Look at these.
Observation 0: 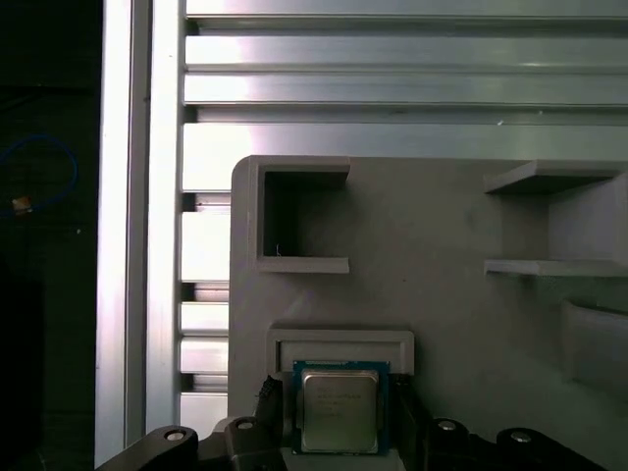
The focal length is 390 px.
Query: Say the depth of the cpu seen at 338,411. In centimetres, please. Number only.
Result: 14.8
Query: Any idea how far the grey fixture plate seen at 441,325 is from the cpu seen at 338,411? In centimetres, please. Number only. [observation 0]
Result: 5.5
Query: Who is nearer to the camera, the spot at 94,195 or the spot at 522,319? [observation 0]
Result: spot at 522,319
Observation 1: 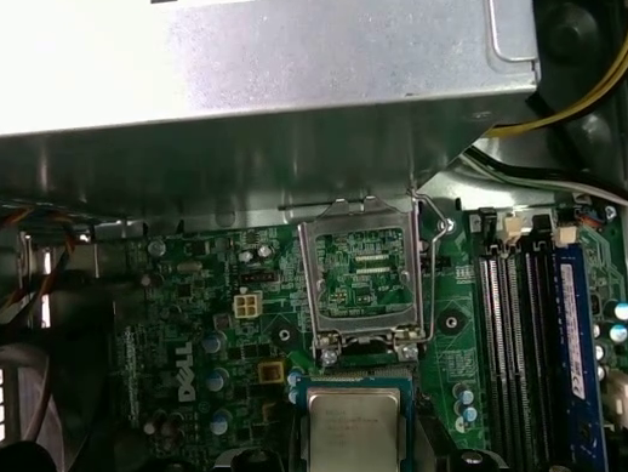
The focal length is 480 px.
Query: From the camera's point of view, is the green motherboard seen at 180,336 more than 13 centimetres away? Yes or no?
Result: Yes
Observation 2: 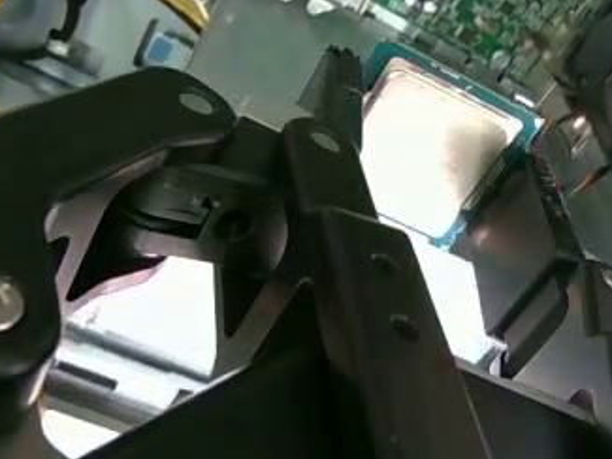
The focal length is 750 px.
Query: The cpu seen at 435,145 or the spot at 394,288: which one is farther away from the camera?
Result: cpu seen at 435,145
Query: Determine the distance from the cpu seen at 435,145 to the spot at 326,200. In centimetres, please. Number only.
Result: 5.6
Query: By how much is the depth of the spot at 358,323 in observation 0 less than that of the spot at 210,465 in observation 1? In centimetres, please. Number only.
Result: 5.4
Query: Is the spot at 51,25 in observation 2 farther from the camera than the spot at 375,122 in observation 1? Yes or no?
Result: Yes
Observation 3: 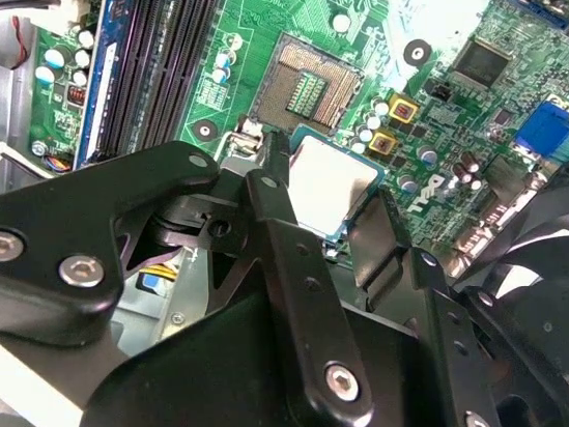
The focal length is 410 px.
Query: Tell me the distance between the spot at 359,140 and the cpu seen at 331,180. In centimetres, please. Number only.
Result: 6.1
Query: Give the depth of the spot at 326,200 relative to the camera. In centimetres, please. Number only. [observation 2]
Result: 9.8
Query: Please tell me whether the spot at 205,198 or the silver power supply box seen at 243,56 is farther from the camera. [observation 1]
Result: spot at 205,198
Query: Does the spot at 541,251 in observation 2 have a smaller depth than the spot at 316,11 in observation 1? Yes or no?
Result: No
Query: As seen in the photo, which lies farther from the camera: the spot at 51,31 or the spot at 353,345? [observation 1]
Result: spot at 353,345
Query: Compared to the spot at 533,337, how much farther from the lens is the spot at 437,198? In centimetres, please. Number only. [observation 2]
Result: 3.2
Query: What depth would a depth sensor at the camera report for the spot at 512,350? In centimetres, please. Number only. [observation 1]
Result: 20.7
